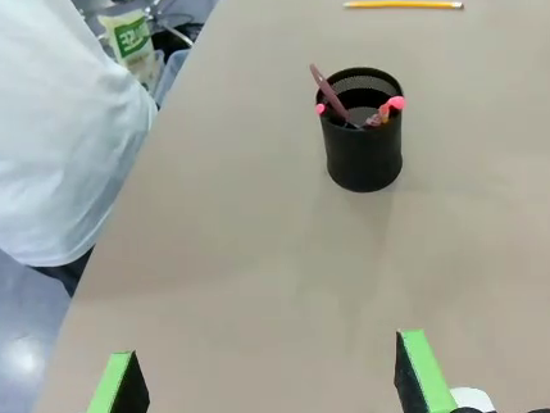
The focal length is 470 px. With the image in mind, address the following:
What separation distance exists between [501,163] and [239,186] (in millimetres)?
294

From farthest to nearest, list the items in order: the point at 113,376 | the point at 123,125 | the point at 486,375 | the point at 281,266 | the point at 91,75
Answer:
the point at 123,125 → the point at 91,75 → the point at 281,266 → the point at 486,375 → the point at 113,376

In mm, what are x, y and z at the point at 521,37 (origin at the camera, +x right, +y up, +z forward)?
(345, 239, 562)

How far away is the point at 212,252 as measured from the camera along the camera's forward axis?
1.588 ft

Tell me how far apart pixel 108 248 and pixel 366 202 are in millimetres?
294

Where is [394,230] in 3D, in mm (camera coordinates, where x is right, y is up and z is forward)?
(119, -23, 455)

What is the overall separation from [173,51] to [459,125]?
1.817 meters

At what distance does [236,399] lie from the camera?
397 millimetres

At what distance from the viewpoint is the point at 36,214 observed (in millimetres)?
591

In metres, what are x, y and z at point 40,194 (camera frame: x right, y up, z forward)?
(-0.318, 0.019, 0.577)

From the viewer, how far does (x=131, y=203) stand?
54.1 cm

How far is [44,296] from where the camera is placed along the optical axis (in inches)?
64.40

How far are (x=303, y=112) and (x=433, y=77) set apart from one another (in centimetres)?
17.3

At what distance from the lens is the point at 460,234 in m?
0.436

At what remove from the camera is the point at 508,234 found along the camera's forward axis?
0.425 m

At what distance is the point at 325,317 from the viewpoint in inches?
16.63

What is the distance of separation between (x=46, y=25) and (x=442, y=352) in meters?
0.591

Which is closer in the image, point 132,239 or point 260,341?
point 260,341

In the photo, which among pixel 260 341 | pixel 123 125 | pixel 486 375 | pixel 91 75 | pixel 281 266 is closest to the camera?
pixel 486 375

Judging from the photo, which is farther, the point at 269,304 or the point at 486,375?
the point at 269,304

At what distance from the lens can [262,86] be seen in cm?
59.8

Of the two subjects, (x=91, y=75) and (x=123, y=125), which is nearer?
(x=91, y=75)

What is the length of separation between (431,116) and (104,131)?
44.6 centimetres
